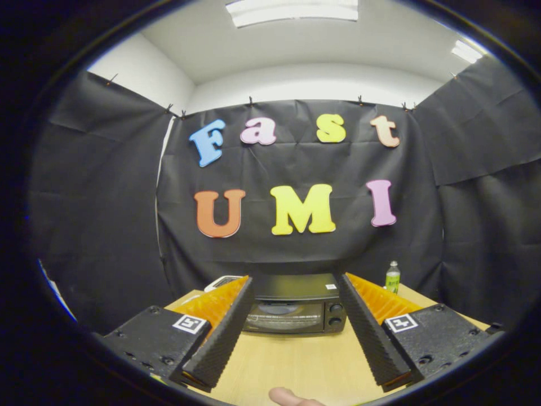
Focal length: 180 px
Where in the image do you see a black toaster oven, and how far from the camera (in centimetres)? column 294, row 307, 40cm
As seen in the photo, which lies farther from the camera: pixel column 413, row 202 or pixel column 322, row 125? Pixel column 322, row 125 is deeper.
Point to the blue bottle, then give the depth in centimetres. I don't see the blue bottle anywhere in the frame.
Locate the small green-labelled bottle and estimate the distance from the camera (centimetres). column 393, row 277, 54cm
